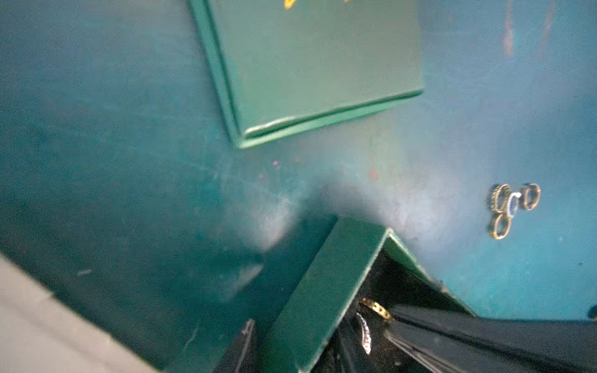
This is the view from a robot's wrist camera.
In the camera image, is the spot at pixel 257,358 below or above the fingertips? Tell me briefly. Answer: The spot at pixel 257,358 appears below the fingertips in the camera image.
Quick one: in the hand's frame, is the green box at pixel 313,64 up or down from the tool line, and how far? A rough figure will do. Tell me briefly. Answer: Go 9 cm up.
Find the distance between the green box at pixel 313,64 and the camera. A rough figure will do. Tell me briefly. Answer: Around 7 cm.
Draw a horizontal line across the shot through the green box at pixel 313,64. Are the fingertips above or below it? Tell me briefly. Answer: The fingertips appear below the green box at pixel 313,64 in the shot.
